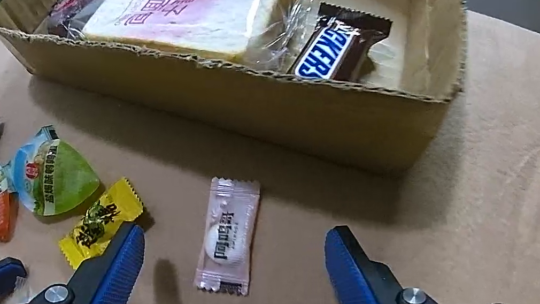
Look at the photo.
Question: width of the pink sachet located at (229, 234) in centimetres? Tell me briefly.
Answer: The width of the pink sachet located at (229, 234) is 2.0 cm.

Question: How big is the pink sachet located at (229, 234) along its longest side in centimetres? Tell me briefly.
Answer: The object referred to as the pink sachet located at (229, 234) is roughly 4.9 cm long.

